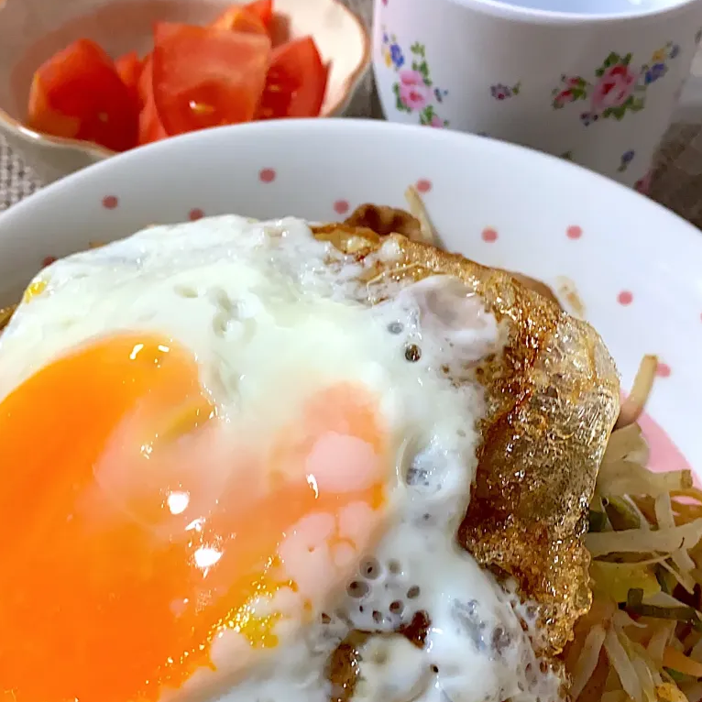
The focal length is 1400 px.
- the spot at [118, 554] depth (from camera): 10.4 inches
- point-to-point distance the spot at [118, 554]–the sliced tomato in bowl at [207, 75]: 6.5 inches
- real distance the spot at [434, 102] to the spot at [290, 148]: 1.5 inches
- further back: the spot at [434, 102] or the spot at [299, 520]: the spot at [434, 102]
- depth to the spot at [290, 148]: 13.3 inches
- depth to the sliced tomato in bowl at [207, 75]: 14.9 inches
